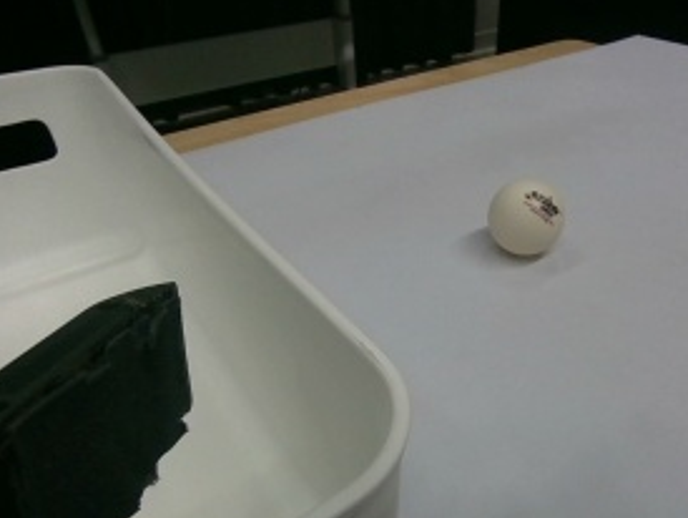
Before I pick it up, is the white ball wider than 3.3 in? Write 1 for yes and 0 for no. 0
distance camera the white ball 10.7 in
